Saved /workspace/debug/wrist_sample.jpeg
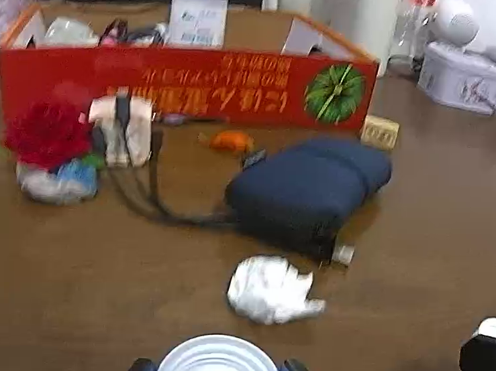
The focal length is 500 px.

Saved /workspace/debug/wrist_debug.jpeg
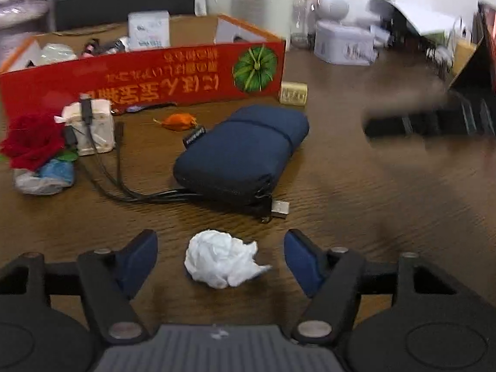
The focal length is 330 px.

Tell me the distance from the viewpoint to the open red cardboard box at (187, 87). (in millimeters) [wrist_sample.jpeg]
It's roughly 398 millimeters from the lens.
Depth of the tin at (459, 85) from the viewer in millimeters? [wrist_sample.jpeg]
Close to 580 millimeters.
